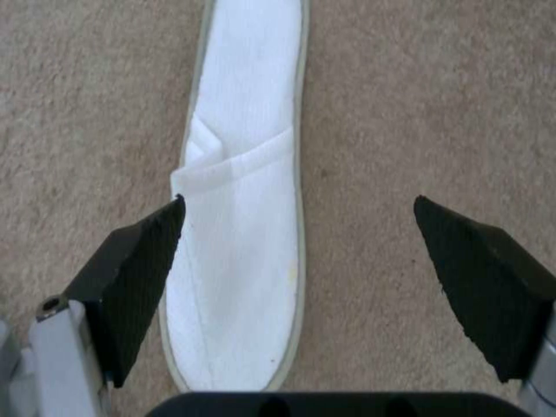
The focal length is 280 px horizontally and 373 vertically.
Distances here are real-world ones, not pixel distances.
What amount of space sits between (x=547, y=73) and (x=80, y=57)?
1.272 feet

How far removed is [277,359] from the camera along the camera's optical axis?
200 mm

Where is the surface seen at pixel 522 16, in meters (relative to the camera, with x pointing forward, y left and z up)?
(0.227, -0.200, 0.119)

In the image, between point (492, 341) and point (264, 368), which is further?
point (264, 368)

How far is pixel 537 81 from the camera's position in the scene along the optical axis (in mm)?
222

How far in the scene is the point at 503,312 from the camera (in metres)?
0.079

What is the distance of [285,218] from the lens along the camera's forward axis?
0.205 metres

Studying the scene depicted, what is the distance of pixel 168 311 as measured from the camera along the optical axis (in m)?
0.214

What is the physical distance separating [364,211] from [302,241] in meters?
0.053

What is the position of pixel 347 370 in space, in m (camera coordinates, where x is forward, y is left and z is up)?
(0.211, -0.053, -0.091)

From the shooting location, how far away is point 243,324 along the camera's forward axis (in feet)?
0.663

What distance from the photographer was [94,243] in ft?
0.741

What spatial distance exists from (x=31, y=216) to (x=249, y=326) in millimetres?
196

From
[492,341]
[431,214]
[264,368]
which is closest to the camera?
[492,341]

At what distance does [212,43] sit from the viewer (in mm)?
227

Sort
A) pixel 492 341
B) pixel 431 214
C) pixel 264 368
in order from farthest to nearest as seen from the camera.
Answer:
pixel 264 368 > pixel 431 214 > pixel 492 341

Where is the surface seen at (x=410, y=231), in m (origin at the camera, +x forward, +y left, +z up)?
(0.217, -0.103, -0.013)

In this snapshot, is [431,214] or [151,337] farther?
[151,337]

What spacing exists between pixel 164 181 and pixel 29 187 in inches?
4.53

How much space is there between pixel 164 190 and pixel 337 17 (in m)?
0.179

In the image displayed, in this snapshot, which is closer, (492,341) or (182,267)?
(492,341)

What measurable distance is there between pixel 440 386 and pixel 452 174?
0.399ft

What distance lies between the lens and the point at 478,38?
0.745ft
